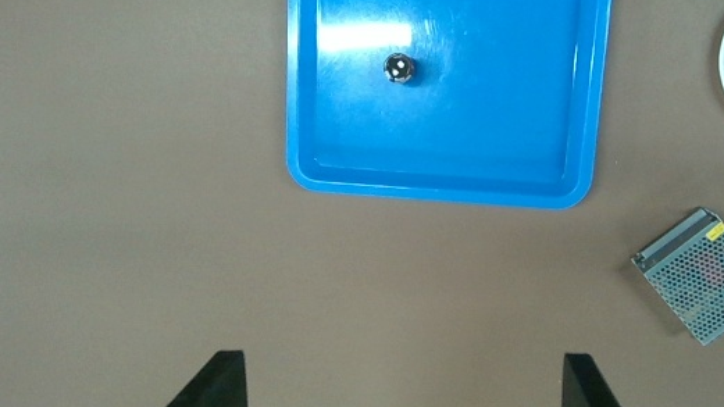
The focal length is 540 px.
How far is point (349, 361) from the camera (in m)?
0.663
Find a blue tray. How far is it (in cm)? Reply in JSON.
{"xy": [491, 124], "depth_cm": 59.8}
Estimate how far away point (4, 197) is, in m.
0.652
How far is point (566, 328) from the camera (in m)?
0.637
